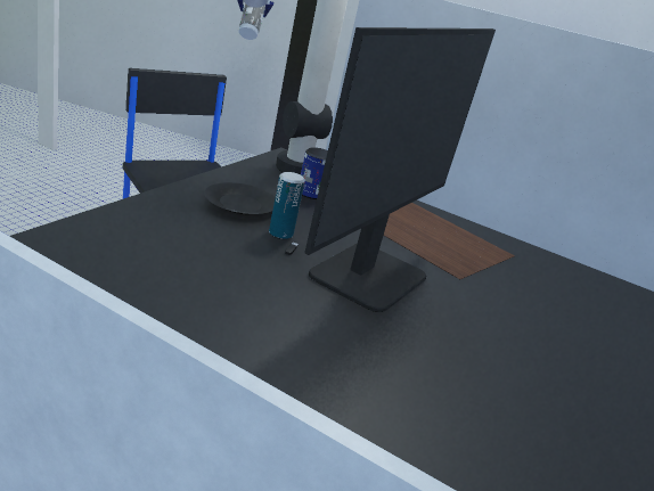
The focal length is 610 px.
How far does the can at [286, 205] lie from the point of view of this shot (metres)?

1.23m

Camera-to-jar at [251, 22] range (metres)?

1.84m

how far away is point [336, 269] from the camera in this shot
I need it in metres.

1.19m

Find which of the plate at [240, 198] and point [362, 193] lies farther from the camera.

the plate at [240, 198]

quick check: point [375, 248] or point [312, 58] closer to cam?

point [375, 248]

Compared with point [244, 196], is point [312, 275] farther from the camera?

no

